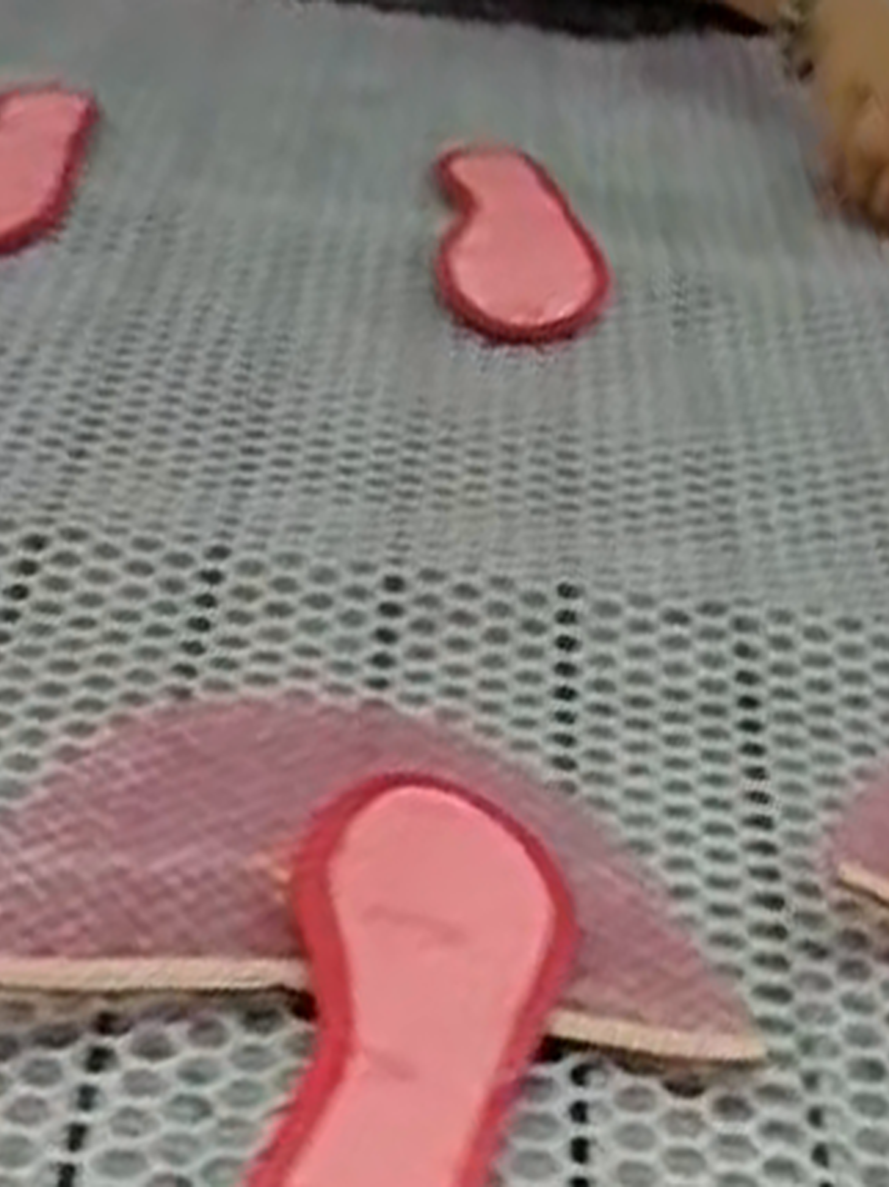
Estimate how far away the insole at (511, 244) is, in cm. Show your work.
Endpoints: (516, 149), (516, 345)
Physical span ≈ 9.9 cm
Span in pixels = 345 - 149 = 196 px
Focal length ≈ 2210 px
Distance = focal length · physical span / span in pixels = 2210 · 9.9 / 196 = 111.6 cm
